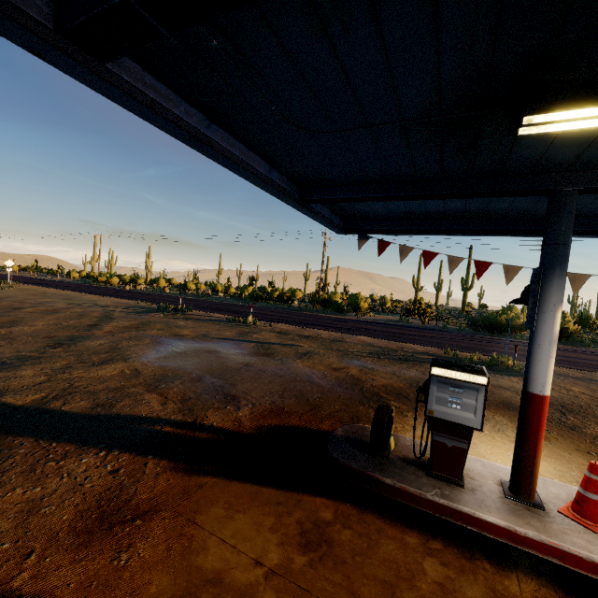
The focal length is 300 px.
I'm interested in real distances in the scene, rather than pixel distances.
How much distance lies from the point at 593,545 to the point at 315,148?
534 cm

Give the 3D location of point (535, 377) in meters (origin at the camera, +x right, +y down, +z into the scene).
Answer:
(2.95, 0.97, 3.72)

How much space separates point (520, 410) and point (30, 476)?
6.16 meters

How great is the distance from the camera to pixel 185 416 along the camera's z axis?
556 centimetres

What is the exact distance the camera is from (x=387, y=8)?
5.79 ft

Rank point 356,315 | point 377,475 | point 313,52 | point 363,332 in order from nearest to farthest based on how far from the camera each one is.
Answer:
point 313,52 < point 377,475 < point 363,332 < point 356,315

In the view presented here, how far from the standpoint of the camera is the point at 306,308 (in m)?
29.9

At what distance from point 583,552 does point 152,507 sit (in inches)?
181

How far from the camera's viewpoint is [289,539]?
3.10m

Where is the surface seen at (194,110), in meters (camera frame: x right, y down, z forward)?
(-1.05, -1.90, 3.02)

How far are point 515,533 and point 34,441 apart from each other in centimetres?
633

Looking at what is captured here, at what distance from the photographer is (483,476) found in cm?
424

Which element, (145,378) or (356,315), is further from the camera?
(356,315)

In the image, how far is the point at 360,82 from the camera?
2412 millimetres

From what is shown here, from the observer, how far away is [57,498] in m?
3.35

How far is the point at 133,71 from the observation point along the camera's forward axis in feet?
7.98

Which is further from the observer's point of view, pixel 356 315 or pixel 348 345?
pixel 356 315

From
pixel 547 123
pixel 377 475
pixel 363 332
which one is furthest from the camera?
pixel 363 332

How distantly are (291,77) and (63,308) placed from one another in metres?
21.0

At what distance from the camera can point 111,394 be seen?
618cm

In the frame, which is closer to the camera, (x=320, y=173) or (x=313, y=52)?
(x=313, y=52)

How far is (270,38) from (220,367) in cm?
793

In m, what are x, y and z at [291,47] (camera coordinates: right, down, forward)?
(-0.05, -1.78, 2.12)
